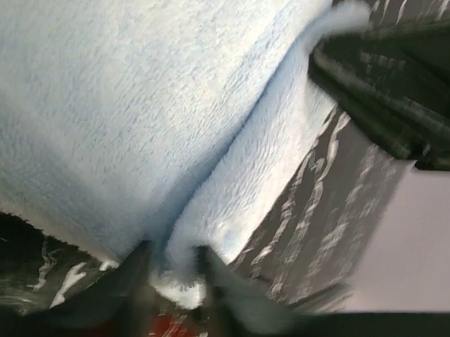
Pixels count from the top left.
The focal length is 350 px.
So is the towel at (116, 119) left of the fingers, or right of them?

left

What's the depth to the towel at (116, 119), in centimeters?

approximately 11.7 centimeters

